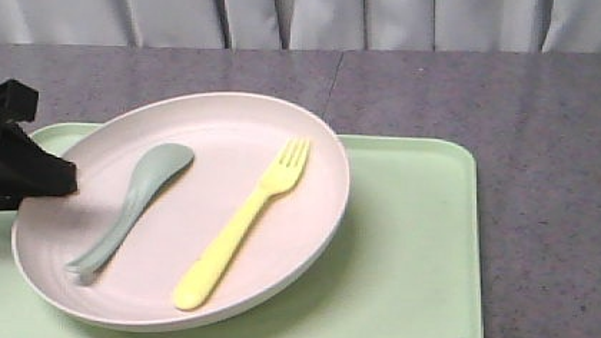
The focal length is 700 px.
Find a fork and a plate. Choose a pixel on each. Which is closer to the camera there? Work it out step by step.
Fork: pixel (198, 284), depth: about 44.7 cm
Plate: pixel (235, 131), depth: about 56.3 cm
Comparison: 44.7 < 56.3
Answer: fork
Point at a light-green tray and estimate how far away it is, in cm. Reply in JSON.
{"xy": [365, 330], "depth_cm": 41.4}
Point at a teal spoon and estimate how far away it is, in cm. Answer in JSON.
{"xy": [165, 159], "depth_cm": 55.6}
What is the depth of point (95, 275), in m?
0.473
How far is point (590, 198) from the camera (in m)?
0.502
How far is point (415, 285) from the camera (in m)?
0.440
